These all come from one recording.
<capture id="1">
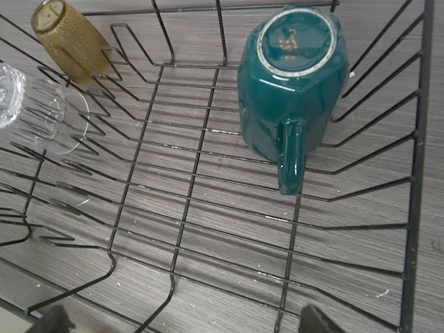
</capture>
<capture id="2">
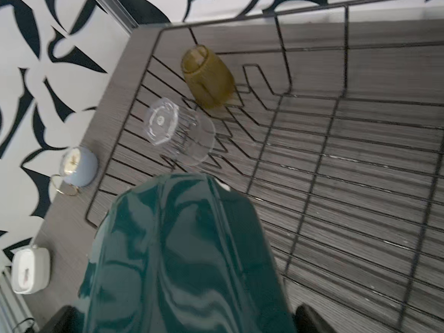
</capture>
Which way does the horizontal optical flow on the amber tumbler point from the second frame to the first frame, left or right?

Left.

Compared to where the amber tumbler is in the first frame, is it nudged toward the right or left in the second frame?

Right.

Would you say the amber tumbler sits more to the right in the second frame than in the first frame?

Yes.

